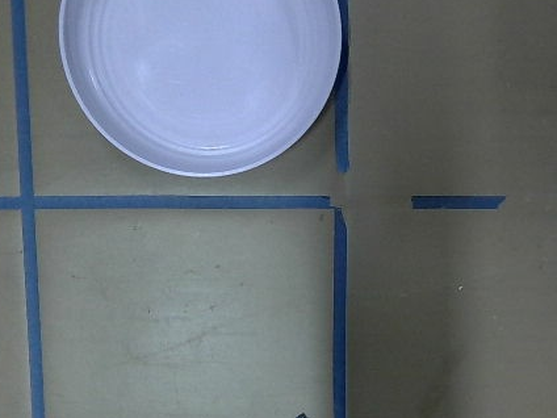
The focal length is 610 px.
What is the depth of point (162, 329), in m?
0.48
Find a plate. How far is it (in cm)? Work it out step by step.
Position in the image: (201, 25)
Edges: (61, 47), (340, 47)
Apparent span = 340 − 61 = 279 px
Real span ≈ 20.1 cm
Distance from the camera = focal length × real span / apparent span = 610 × 20.1 / 279 = 43.9 cm
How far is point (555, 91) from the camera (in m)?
0.47
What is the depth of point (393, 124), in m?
0.47
